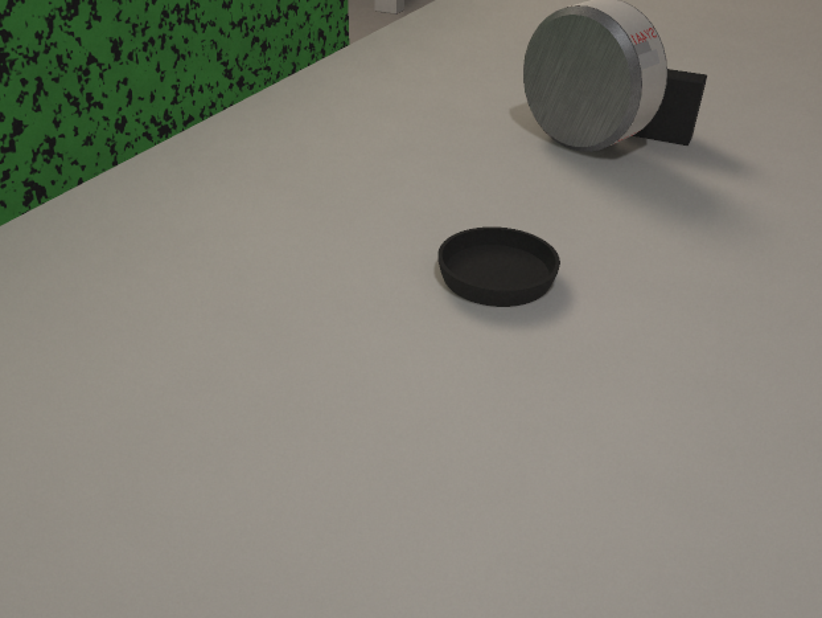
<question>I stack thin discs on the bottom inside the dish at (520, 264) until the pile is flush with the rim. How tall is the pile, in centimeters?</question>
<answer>0.8 centimeters</answer>
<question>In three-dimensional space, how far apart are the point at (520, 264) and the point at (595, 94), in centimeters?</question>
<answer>14.4 centimeters</answer>
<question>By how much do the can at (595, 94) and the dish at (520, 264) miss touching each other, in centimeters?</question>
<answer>11.8 centimeters</answer>
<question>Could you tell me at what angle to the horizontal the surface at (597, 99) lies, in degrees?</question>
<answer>90°</answer>
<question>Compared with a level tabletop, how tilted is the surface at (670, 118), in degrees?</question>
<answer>90°</answer>
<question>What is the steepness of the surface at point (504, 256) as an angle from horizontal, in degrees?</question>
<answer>0°</answer>
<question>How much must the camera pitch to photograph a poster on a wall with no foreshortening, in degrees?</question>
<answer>35°</answer>
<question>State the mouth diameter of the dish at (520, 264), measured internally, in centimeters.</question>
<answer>5.2 centimeters</answer>
